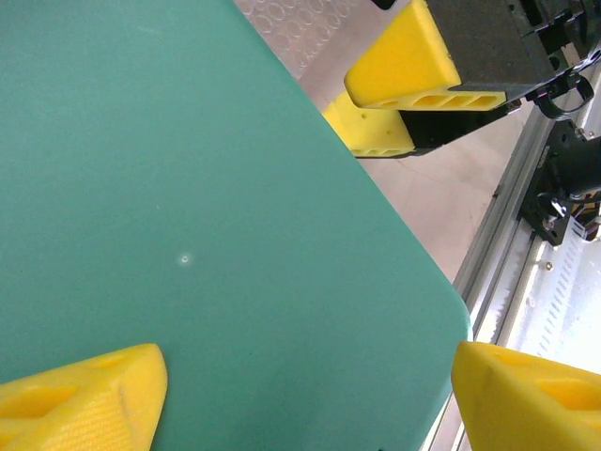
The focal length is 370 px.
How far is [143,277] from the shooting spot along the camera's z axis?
9.5 centimetres

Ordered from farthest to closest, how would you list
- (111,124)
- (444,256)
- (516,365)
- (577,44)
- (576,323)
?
1. (576,323)
2. (444,256)
3. (577,44)
4. (111,124)
5. (516,365)

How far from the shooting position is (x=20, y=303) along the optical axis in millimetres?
83

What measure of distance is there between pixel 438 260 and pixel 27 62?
1.117ft

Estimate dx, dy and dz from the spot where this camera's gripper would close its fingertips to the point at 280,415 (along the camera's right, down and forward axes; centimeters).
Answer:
(-0.7, 1.9, 1.1)

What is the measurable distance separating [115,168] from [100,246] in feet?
0.069

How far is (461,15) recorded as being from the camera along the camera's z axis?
5.05 inches

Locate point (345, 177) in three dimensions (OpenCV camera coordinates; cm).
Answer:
(1.6, -1.7, 13.1)

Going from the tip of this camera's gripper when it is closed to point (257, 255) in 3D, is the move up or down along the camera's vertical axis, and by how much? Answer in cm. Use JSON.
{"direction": "up", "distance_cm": 2.6}

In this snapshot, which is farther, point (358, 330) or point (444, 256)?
point (444, 256)

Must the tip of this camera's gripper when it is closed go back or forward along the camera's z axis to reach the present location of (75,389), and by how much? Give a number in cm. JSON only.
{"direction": "back", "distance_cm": 2.4}

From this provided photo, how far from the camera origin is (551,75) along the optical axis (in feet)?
0.453

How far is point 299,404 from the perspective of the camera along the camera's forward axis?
0.351ft

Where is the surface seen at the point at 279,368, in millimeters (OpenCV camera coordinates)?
(-6, 41, 106)

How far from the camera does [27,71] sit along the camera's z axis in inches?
3.69

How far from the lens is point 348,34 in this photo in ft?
1.200

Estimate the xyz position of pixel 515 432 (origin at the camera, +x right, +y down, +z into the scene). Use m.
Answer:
(0.040, 0.038, 0.067)

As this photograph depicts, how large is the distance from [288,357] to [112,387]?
0.049m

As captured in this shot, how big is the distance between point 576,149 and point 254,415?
51.3 centimetres

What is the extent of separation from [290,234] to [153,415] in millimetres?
61

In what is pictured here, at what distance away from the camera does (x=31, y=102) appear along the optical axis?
9.3cm

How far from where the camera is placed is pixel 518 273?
41.0cm

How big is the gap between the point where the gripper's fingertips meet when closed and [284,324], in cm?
1.8

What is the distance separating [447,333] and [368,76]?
101 mm

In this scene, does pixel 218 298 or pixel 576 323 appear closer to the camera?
pixel 218 298

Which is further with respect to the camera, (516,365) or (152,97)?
(152,97)

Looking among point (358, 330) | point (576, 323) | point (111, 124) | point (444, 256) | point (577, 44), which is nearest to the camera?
point (111, 124)
